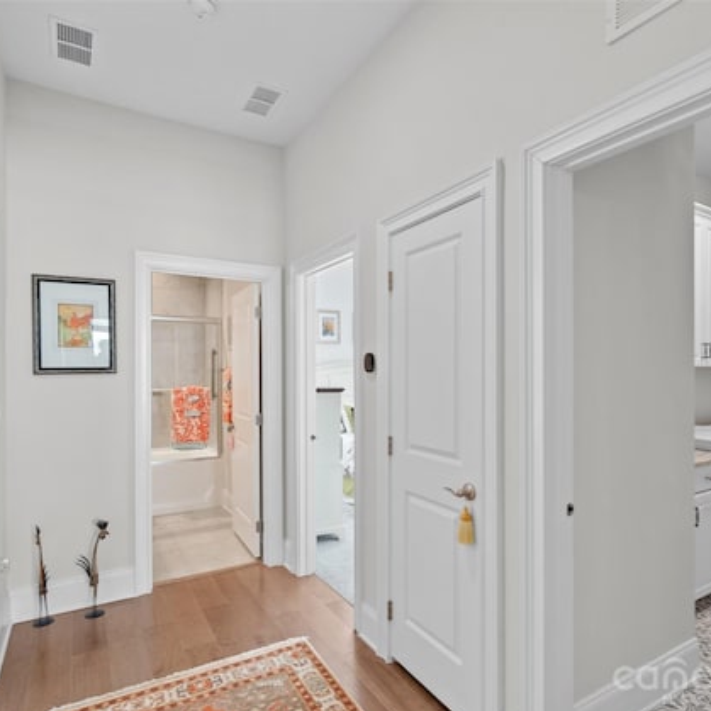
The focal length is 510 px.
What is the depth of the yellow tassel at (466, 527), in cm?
189.7
